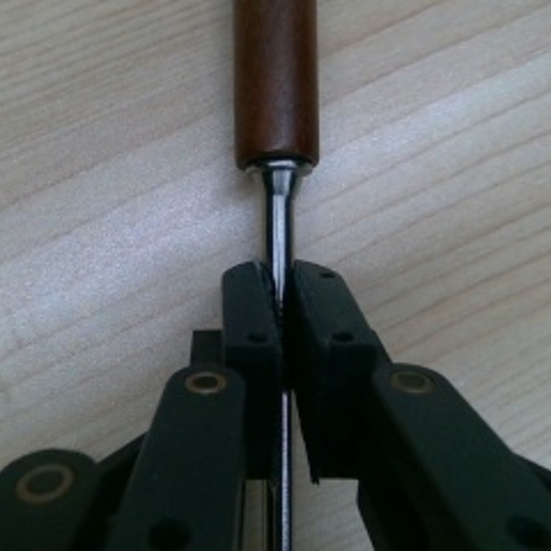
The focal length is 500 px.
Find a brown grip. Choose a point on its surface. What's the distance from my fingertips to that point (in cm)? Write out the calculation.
Where the fingertips would meet: at (268, 308), depth ≈ 11.4 cm
Brown grip: at (276, 104), depth ≈ 8.3 cm
Ahead = object depth - fingertip depth = 8.3 - 11.4 = -3.1 cm
Right of the fingertips ≈ -0.1 cm
Down from the fingertips ≈ -3.6 cm
Distance = sqrt(ahead^2 + right^2 + down^2) = sqrt((-3.1)^2 + (-0.1)^2 + (-3.6)^2) = 4.8 cm
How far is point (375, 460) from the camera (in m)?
0.072
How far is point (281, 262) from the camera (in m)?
0.089
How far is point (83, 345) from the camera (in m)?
0.113
